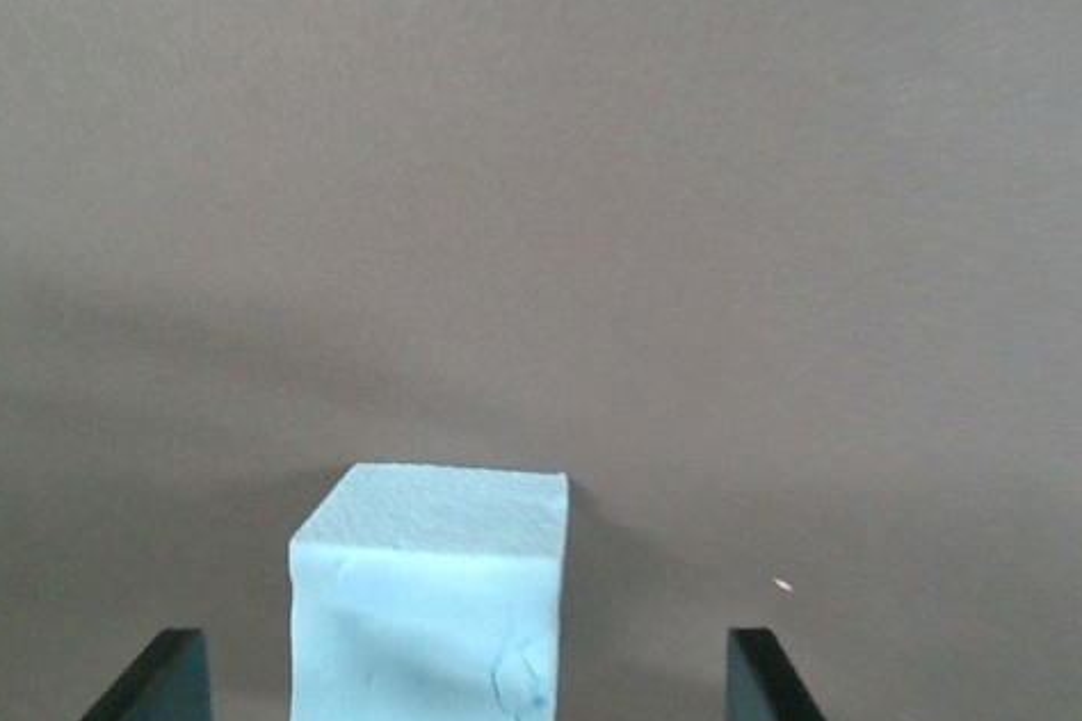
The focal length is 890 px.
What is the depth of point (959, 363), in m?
0.23
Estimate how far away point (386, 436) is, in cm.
24.2
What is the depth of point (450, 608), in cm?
17.9
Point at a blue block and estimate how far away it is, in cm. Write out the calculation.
Pixel: (423, 566)
Endpoints: (292, 633), (559, 649)
Size in the image = sqrt((559 - 292)^2 + (649 - 633)^2) = 267 px
Physical size ≈ 5.5 cm
Depth = focal length * physical size / size in the image = 890 * 5.5 / 267 = 18.3 cm
